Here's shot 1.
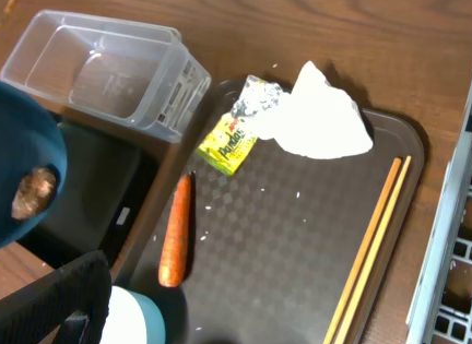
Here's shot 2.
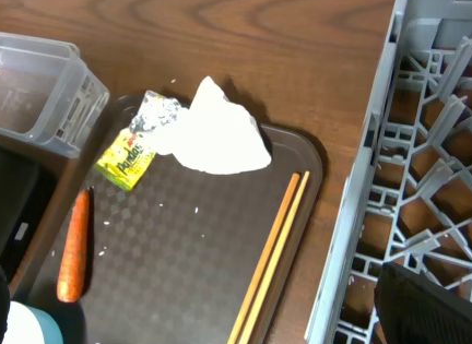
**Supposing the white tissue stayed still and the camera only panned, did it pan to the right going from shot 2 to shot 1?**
no

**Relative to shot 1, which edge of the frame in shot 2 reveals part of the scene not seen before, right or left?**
right

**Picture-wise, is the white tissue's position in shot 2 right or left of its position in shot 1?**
left

